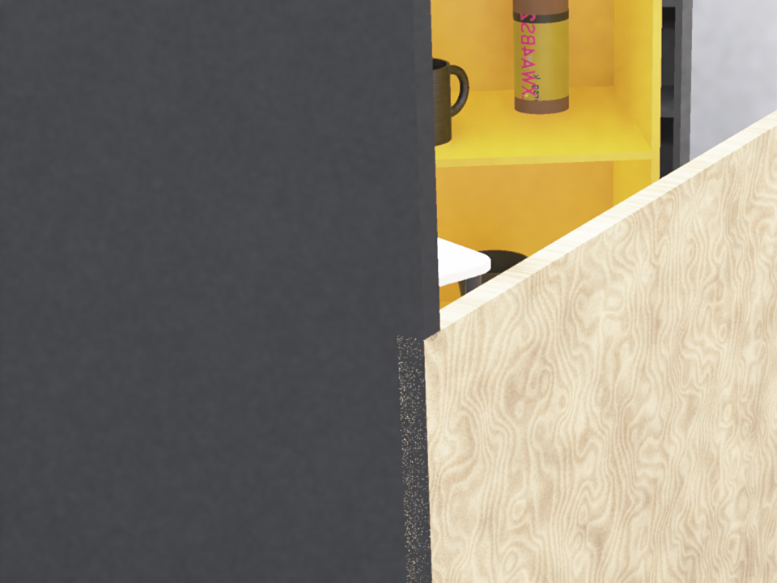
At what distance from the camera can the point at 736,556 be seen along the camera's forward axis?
1683 mm

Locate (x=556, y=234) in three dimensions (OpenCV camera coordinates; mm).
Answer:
(194, -66, 2056)

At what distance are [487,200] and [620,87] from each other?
20.7 centimetres

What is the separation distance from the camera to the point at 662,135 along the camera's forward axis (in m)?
3.794

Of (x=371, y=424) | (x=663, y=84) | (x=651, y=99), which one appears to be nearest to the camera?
(x=371, y=424)

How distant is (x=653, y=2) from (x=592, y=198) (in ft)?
1.306

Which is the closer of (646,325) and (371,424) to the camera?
(371,424)

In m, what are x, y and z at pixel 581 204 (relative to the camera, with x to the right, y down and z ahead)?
(0.222, -0.100, 2.044)

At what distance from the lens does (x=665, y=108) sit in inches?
140.50

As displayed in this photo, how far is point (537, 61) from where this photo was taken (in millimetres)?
1867

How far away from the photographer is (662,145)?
3.801 meters

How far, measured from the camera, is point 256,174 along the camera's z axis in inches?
45.61

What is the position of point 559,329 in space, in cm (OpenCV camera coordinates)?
(12.4, 2.8, 128.7)

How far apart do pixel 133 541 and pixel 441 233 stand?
807mm

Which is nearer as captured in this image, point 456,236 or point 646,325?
point 646,325

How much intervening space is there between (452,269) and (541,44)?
518 mm

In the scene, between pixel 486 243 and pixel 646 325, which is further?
pixel 486 243

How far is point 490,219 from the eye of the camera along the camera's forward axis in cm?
204.9

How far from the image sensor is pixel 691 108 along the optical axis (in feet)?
14.623

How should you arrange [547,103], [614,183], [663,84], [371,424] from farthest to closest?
1. [663,84]
2. [614,183]
3. [547,103]
4. [371,424]

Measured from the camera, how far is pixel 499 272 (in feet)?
6.567

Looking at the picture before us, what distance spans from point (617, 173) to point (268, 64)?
0.936 meters

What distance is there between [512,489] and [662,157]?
2.631m
